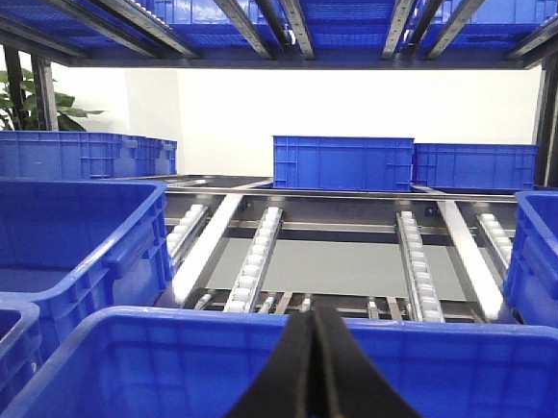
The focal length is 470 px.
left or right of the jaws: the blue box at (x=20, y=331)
Easy: left.
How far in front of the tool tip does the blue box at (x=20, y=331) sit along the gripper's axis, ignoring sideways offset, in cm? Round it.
25 cm ahead.
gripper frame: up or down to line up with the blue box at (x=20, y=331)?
It's down in the gripper's frame.
